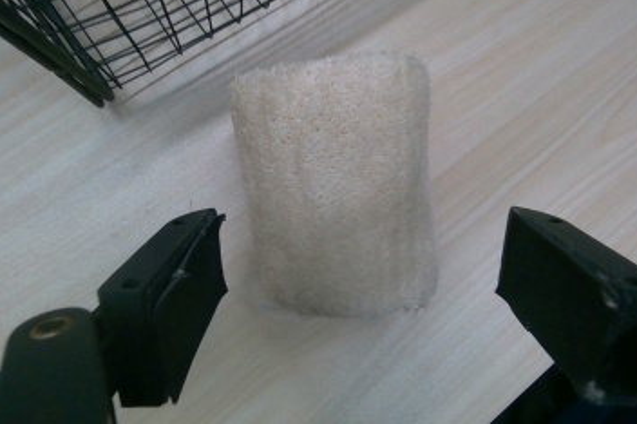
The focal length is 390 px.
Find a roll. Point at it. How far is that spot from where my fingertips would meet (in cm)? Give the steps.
Where the fingertips would meet: at (357, 232), depth ≈ 11.4 cm
Roll: at (335, 182), depth ≈ 10.8 cm
Ahead = object depth - fingertip depth = 10.8 - 11.4 = -0.6 cm
Right of the fingertips ≈ -0.6 cm
Down from the fingertips ≈ -1.4 cm
Straight-line distance = √(ahead² + right² + down²) = √((-0.6)² + (-0.6)² + (-1.4)²) = 1.6 cm
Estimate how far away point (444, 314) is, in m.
0.181
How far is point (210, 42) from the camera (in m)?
0.160
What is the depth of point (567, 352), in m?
0.076
